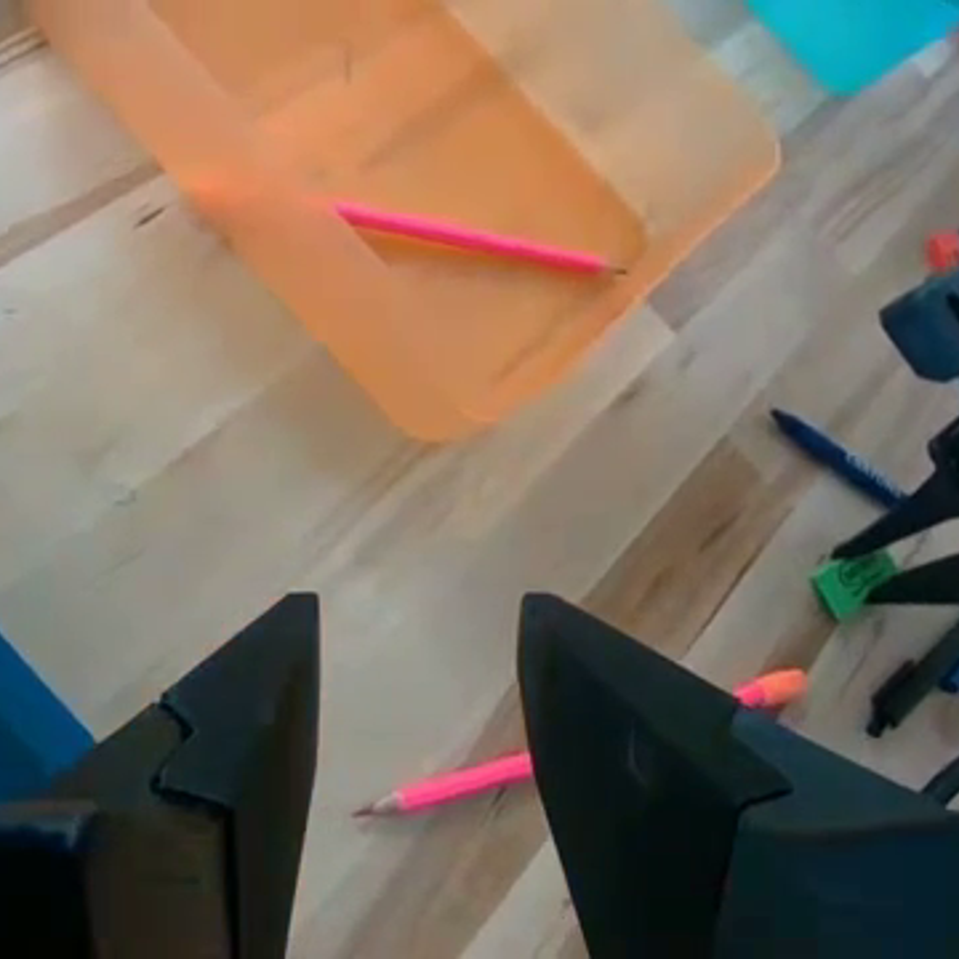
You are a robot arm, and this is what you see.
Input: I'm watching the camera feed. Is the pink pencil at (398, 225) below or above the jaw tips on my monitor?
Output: above
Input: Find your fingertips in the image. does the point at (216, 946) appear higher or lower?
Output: lower
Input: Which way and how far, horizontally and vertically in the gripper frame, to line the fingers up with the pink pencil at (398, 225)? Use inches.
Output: right 0.2 inches and up 1.4 inches
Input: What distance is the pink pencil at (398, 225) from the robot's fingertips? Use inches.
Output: 10.4 inches
